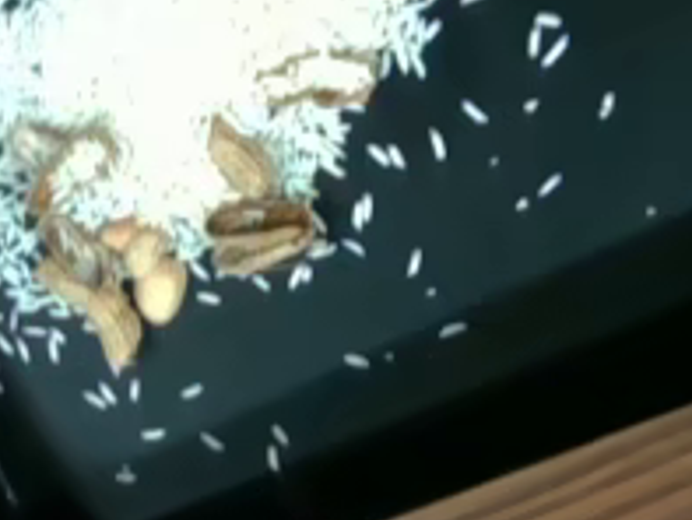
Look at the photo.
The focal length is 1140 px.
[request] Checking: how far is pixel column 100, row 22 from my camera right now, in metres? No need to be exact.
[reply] 0.27 m
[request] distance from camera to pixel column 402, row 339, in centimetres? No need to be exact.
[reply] 28 cm
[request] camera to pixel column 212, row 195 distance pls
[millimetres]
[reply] 276 mm
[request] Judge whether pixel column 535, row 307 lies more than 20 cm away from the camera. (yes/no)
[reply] Yes
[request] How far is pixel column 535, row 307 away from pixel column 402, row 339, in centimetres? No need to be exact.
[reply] 3 cm
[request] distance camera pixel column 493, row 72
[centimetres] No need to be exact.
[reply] 27 cm
